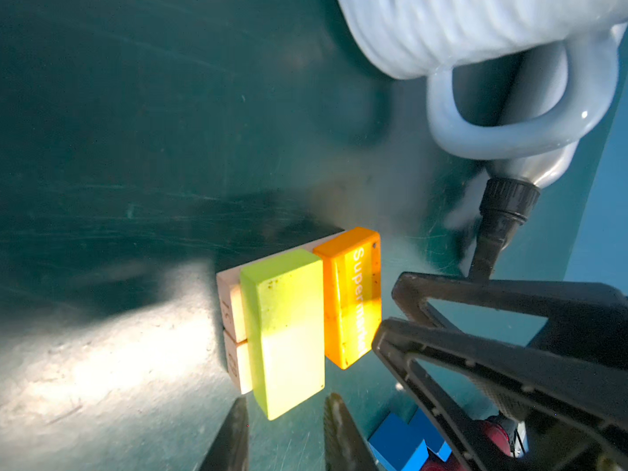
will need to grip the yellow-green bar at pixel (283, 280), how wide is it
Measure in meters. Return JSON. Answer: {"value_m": 0.032}
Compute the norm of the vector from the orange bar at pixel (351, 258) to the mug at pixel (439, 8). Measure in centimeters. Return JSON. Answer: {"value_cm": 8.6}
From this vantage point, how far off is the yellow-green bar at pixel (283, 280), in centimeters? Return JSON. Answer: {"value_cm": 11.0}
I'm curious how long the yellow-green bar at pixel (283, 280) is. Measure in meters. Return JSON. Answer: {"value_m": 0.061}
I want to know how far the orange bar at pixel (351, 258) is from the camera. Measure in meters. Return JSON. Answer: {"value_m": 0.125}
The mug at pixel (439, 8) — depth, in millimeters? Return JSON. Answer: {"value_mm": 97}
